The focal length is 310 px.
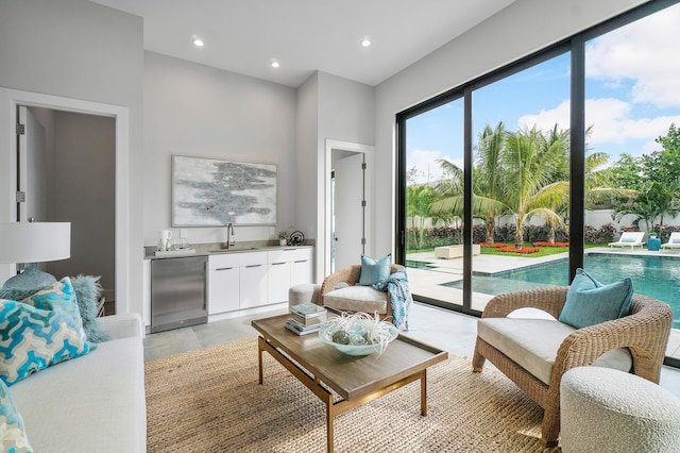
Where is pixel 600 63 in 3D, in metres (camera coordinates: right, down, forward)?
(2.12, -1.33, 2.56)

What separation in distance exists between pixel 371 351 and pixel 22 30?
3827 millimetres

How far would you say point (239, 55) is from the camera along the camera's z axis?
12.9 ft

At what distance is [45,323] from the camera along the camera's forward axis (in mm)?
1484

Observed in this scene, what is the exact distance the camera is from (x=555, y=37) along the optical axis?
2.74 m

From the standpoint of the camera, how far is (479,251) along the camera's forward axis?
357cm

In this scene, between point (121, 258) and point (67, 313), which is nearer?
point (67, 313)

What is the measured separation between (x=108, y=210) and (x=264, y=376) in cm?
370

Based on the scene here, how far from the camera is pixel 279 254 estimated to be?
4.17 m

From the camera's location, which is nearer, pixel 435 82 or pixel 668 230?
pixel 668 230

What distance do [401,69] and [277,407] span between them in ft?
14.0

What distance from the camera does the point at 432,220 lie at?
13.5ft

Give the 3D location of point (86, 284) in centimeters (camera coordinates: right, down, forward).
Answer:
(-152, 35, 189)

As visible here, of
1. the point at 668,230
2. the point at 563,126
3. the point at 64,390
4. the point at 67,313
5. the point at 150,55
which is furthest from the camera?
the point at 150,55

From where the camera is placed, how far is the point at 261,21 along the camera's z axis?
3.31m

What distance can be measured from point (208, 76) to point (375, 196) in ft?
9.29

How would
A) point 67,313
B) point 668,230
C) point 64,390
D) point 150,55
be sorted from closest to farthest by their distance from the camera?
point 64,390 → point 67,313 → point 668,230 → point 150,55

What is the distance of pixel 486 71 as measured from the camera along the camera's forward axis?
3340 mm

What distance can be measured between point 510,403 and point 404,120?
3.71m

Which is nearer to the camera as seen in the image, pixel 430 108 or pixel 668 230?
pixel 668 230

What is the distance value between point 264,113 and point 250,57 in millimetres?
764

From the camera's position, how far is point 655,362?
165cm

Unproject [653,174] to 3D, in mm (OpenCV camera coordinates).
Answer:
(2351, -386, 2354)
